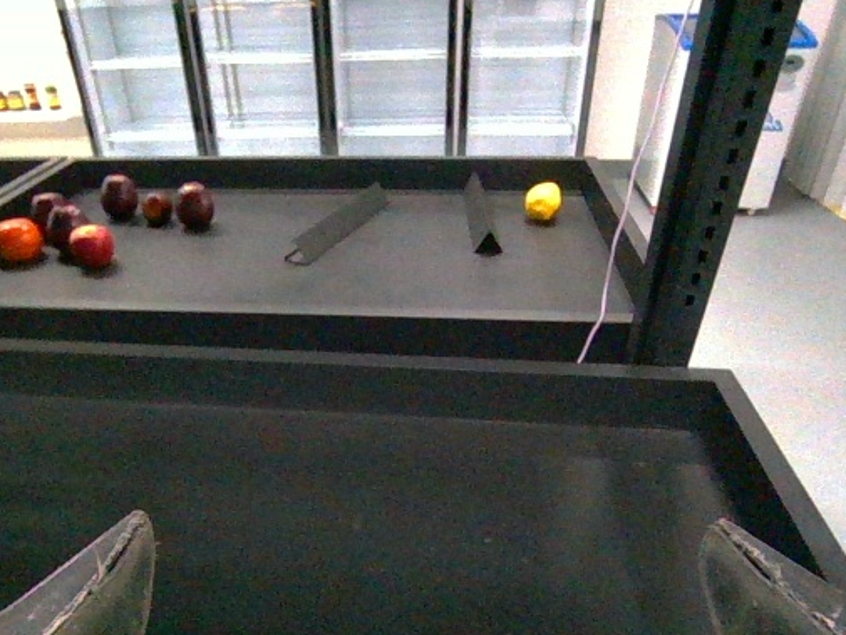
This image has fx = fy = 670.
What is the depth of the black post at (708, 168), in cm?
62.8
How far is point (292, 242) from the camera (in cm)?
129.3
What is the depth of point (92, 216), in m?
1.475
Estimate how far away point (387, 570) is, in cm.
60.7
